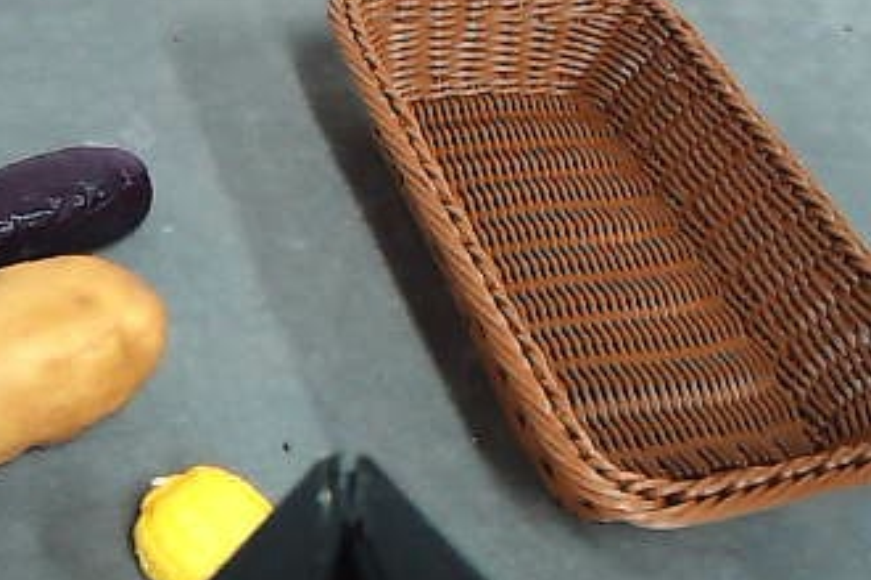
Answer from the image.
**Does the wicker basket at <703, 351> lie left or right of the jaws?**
right

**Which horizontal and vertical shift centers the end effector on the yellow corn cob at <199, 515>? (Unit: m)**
0.05 meters left / 0.14 meters down

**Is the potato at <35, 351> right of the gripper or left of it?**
left

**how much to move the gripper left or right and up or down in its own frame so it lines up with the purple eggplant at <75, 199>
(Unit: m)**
0.10 meters left / 0.07 meters down

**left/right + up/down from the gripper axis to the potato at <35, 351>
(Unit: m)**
0.10 meters left / 0.09 meters down

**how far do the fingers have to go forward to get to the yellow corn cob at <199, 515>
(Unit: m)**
0.21 meters

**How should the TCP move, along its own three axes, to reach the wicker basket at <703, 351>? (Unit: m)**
0.16 meters right / 0.15 meters down / 0.36 meters forward

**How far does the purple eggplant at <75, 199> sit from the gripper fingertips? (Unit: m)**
0.34 meters

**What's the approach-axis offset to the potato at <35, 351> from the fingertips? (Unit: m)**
0.23 meters

